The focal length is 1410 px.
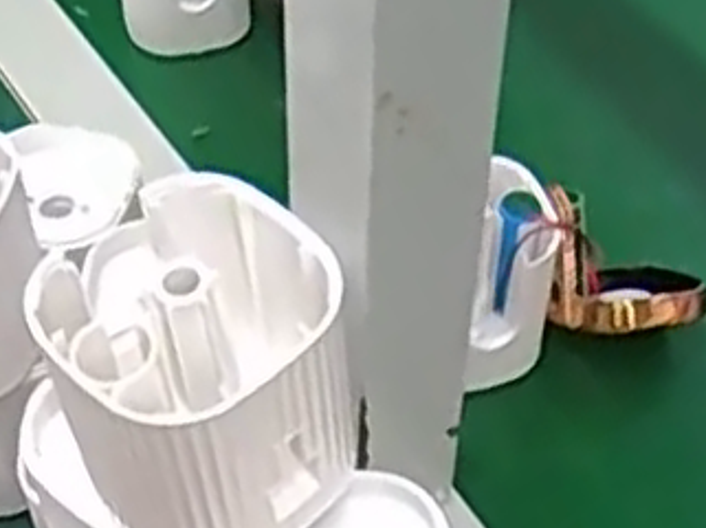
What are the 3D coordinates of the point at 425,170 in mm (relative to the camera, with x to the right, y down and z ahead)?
(17, -22, 338)

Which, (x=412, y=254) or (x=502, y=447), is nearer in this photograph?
(x=412, y=254)

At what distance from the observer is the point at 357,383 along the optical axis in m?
0.388

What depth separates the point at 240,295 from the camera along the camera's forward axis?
0.961 ft

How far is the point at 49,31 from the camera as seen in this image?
846 millimetres

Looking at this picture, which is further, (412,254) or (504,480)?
(504,480)

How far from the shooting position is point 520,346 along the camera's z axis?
0.489m

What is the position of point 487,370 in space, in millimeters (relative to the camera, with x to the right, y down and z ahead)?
(47, 37, 490)

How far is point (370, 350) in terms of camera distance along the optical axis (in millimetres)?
383

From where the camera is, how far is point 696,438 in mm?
553

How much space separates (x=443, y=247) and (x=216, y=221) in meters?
0.097

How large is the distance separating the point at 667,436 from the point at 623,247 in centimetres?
7.9

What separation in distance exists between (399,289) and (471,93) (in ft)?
0.211

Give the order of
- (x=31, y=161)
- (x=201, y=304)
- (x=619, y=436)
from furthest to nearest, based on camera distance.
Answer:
(x=619, y=436) → (x=31, y=161) → (x=201, y=304)

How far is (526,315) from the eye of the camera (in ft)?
1.584

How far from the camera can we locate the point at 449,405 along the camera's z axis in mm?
427

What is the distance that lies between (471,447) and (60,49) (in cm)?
42.7

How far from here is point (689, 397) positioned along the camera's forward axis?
0.548 m

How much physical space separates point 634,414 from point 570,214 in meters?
0.113

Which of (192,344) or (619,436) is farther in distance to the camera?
(619,436)

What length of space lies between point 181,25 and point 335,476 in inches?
13.64

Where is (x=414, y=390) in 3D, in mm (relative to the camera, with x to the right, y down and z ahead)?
(18, 37, 410)

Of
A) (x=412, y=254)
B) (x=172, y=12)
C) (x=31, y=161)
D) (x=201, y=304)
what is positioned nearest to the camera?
(x=201, y=304)
